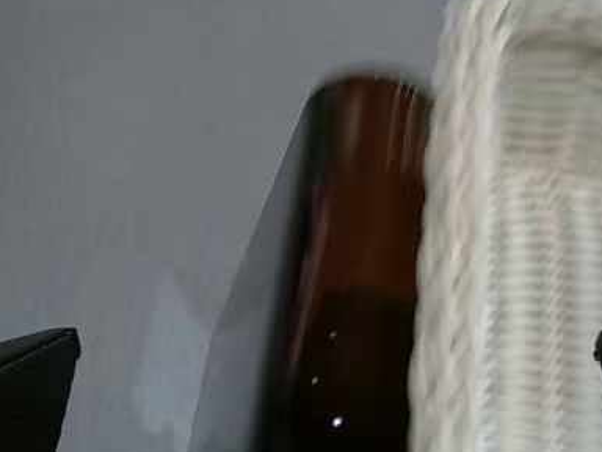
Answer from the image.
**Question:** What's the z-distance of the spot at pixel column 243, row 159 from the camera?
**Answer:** 59.6 cm

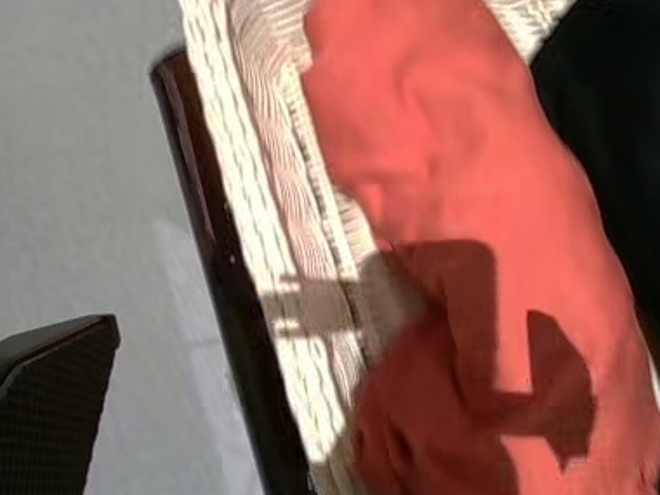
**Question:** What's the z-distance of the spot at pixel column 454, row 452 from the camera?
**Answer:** 23.3 cm

